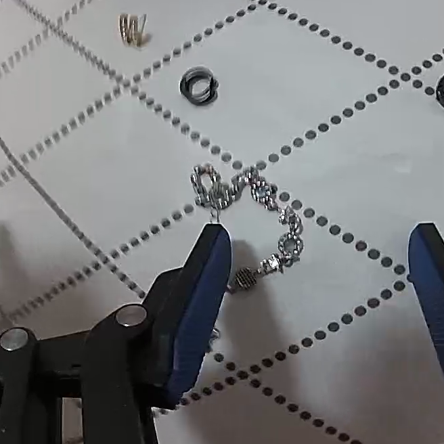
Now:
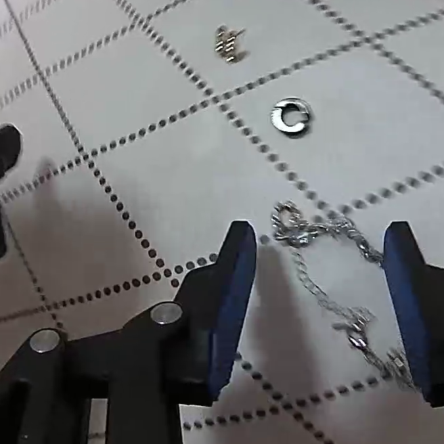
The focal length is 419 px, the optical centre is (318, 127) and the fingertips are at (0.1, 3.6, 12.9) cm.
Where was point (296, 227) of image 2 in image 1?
[216, 190]
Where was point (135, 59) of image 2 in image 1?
[51, 62]
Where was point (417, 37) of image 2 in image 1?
out of view
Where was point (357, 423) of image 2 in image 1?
[325, 386]
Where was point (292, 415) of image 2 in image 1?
[262, 390]
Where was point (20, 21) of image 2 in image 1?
out of view
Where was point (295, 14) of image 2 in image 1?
out of view
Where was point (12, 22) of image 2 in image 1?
out of view
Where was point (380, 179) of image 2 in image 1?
[292, 130]
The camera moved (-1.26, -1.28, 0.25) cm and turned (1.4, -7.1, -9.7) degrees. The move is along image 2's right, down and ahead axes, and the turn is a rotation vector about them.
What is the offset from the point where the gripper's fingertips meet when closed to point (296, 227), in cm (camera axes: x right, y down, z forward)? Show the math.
Same point in image 1: (216, 190)
Lens distortion: small
Without the rotation = (216, 190) rotated by (-1.4, 7.1, 9.7) degrees = (259, 185)
Parallax in y = 185 - 227 = -42 px
Pixels from centre = 185 - 127 = 58 px
Depth = (focal length * move down - pixels from centre * move ahead) / parallax = (419 * (-1.28) - 58 * 0.25) / (-42) = (-536.32 - 14.5) / (-42) = -550.82 / (-42) = 13.1 cm
Right of the camera = (x - centre x) * depth / focal length = (296 - 318) * 13.1 / 419 = -0.7 cm
Down from the camera = (y - centre y) * depth / focal length = (227 - 127) * 13.1 / 419 = 3.1 cm
From the fingertips = (right, down, depth) - fingertips = (-0.7, 3.1, 13.1) - (0.1, 3.6, 12.9) = (-0.8, -0.5, 0.2) cm
If I closed now, would that point be between the fingertips? yes
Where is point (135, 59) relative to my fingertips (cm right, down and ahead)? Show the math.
Same point in image 1: (51, 62)
Lens distortion: too large to triangulate
Estimated depth ≈ 17.1 cm
Right of the camera ≈ -8.1 cm
Down from the camera ≈ -3.0 cm
From the fingertips = (right, down, depth) - fingertips = (-8.1, -3.0, 17.1) - (0.1, 3.6, 12.9) = (-8.2, -6.6, 4.2) cm
If I closed now, would that point be between the fingertips? no
